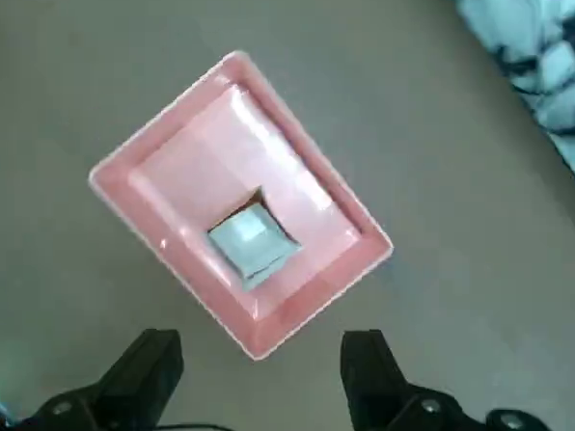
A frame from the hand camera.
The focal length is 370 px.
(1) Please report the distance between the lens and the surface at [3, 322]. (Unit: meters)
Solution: 0.555
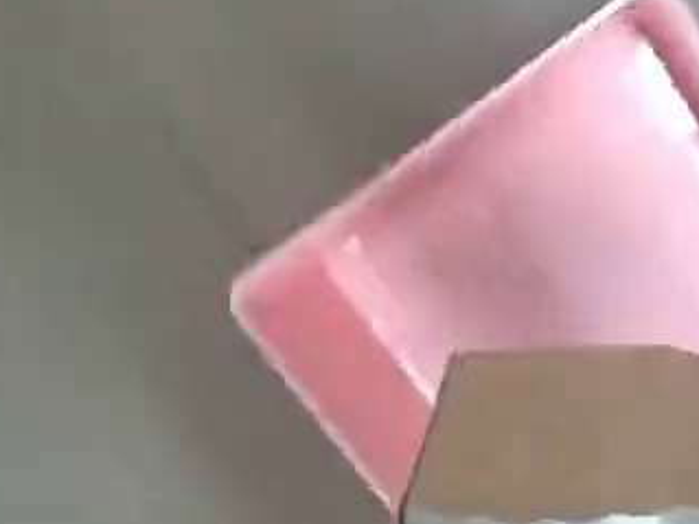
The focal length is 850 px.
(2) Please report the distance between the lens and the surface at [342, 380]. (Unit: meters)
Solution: 0.447
